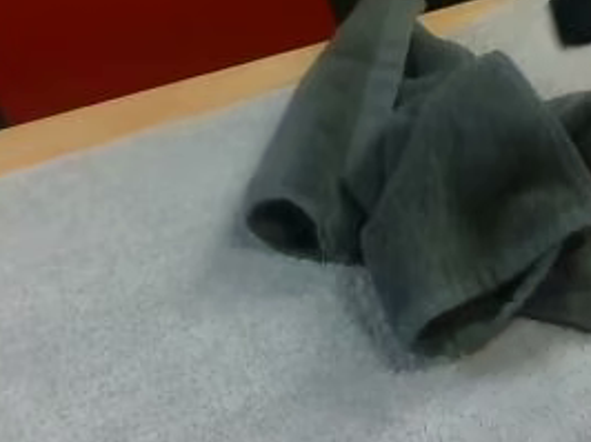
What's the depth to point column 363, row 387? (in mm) Around 547 mm.
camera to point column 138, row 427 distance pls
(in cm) Somewhere near 52.4 cm.
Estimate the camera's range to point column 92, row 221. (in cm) Its depth is about 62.2 cm.
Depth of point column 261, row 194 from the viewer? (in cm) Depth: 62.6 cm.
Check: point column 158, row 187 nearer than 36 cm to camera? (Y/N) N
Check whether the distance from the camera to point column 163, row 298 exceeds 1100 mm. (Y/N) N
